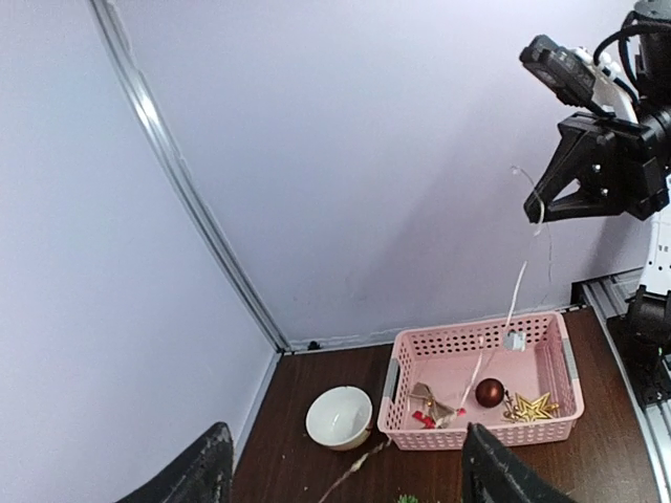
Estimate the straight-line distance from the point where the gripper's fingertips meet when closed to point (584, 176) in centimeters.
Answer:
24.8

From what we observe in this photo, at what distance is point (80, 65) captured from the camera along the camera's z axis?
44.1cm

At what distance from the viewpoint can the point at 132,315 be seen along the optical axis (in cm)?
50.8

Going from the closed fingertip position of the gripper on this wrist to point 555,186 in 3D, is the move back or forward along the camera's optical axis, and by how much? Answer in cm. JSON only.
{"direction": "forward", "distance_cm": 13.0}

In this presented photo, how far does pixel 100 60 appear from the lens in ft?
1.588

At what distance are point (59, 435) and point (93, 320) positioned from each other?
18.2 cm

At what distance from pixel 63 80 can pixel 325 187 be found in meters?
0.522

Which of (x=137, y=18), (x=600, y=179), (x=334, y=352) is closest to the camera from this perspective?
(x=600, y=179)

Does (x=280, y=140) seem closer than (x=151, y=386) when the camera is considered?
No

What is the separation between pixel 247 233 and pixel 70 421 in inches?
19.44

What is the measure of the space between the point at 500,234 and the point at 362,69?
1.251ft

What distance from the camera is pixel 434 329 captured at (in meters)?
0.602

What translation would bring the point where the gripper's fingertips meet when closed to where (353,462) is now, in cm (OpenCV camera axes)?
(1.4, 28.0, 43.0)

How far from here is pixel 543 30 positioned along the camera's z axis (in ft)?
1.328

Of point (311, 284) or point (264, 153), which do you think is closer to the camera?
point (264, 153)

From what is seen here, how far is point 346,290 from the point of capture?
75.8 centimetres

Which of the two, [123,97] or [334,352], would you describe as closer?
[123,97]

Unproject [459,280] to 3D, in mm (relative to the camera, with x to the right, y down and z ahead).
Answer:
(232, 37, 688)

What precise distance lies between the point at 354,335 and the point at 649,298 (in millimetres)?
628

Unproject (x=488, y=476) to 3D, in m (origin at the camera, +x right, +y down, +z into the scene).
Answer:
(0.035, 0.053, 0.072)

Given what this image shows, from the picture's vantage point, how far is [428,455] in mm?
488

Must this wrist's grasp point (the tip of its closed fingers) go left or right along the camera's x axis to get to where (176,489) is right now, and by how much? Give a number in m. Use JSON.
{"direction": "left", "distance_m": 0.036}

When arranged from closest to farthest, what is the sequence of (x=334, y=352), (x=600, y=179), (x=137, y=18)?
(x=600, y=179) → (x=137, y=18) → (x=334, y=352)

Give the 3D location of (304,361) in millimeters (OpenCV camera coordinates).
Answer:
(-92, 225, 781)

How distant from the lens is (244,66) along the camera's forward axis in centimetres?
52.4

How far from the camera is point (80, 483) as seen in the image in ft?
1.085

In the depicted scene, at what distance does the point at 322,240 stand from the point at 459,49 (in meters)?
0.431
